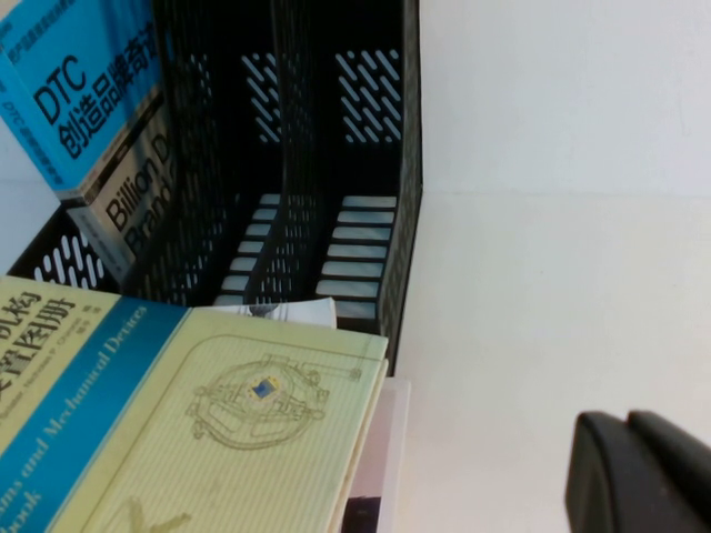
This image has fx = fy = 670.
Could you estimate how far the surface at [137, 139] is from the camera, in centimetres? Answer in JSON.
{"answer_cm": 51.4}
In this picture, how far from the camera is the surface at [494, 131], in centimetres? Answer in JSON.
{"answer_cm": 58.0}
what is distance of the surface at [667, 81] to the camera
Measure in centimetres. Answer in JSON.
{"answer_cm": 52.8}
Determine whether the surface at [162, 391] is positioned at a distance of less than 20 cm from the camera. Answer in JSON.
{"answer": false}
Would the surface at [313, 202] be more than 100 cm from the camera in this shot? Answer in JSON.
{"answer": false}
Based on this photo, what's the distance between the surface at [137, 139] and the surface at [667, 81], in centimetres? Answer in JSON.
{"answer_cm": 41.1}
